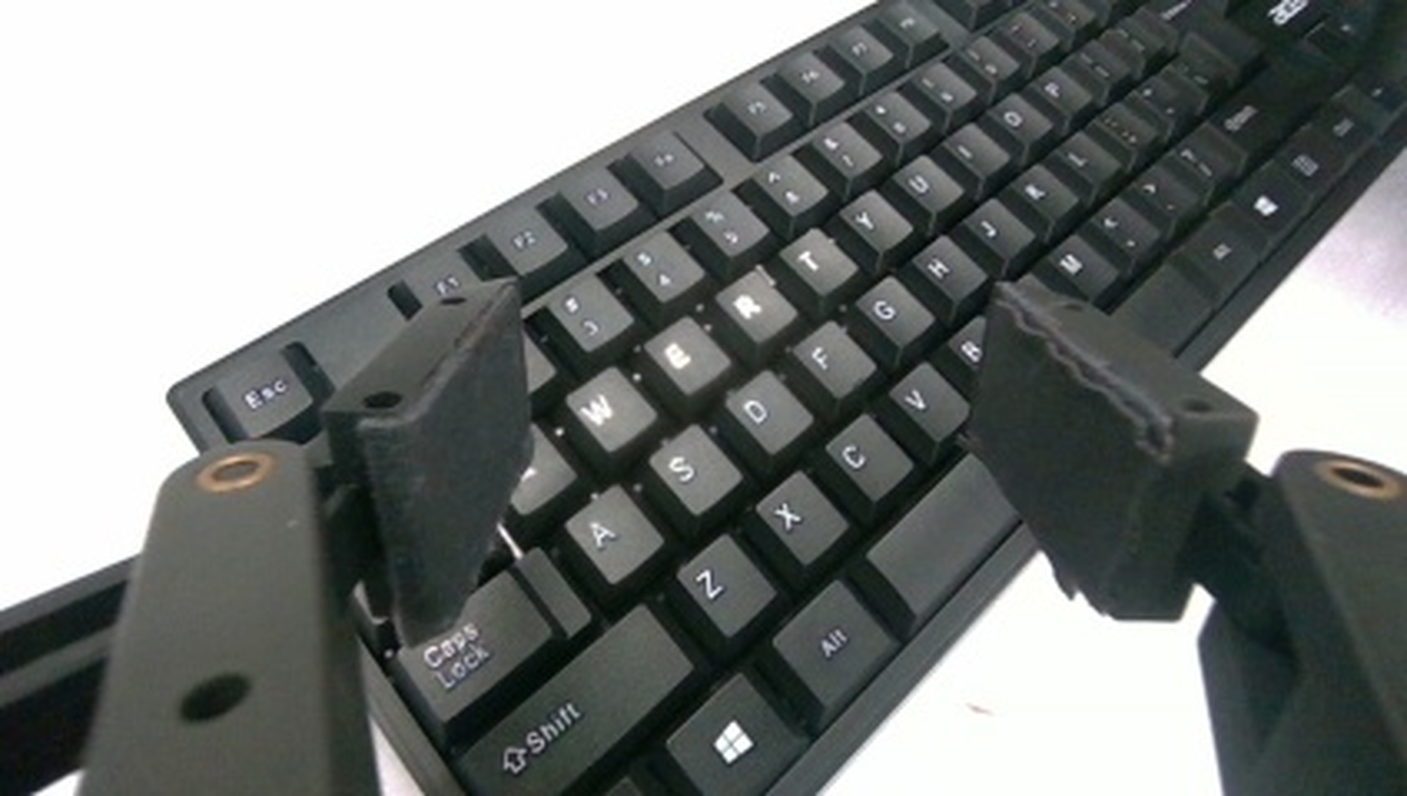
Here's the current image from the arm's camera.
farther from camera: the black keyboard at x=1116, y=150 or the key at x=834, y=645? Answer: the black keyboard
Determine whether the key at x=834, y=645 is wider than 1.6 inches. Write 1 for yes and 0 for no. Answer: 0
